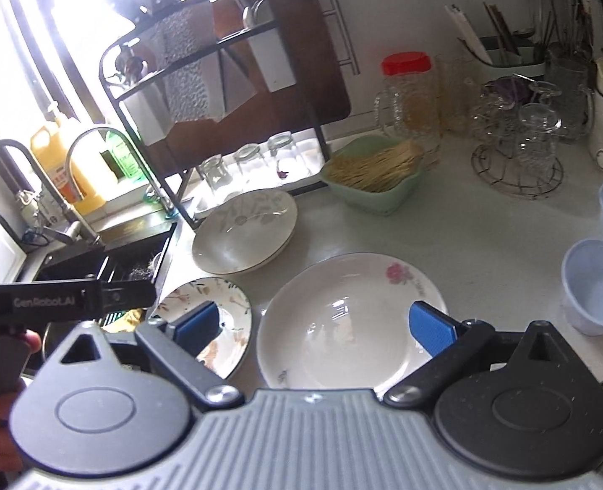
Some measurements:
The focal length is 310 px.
<question>How much distance separates the camera from the spot @ (230,301)? Report lengths in mm. Just the number.</question>
<answer>412</answer>
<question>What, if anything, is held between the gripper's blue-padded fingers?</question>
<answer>The gripper doesn't appear to be holding anything between its fingers.</answer>
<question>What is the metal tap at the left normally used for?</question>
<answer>It is normally used for running water into the sink.</answer>
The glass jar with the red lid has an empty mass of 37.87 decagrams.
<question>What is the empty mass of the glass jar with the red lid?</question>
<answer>The jar's empty mass is 37.87 decagrams.</answer>
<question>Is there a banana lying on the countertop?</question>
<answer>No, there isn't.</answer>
<question>Is the pale leaf-print plate @ (247,226) out past 900 millimeters from the camera? Yes or no?</question>
<answer>No.</answer>
